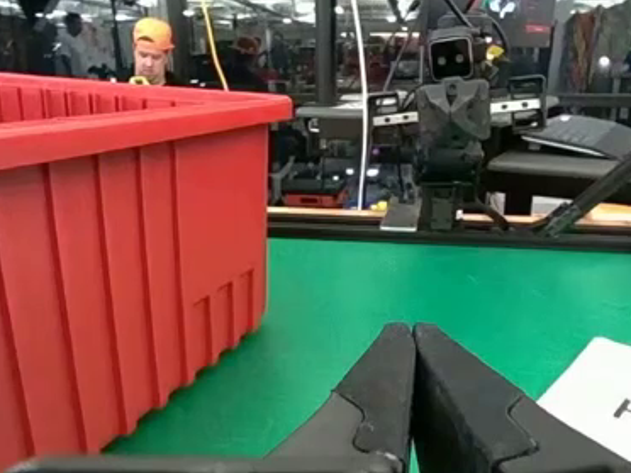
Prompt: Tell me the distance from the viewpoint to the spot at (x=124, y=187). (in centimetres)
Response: 32.1 centimetres

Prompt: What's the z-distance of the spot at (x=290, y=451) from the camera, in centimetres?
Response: 5.9 centimetres

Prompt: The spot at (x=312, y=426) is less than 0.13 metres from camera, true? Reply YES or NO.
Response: YES

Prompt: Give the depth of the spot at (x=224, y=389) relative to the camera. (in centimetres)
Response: 43.1 centimetres

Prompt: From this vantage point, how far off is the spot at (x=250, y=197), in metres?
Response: 0.457 metres

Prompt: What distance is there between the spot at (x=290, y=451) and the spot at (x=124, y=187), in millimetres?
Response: 287 millimetres

